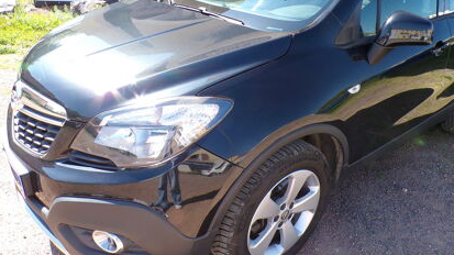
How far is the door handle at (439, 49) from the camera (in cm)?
227.7
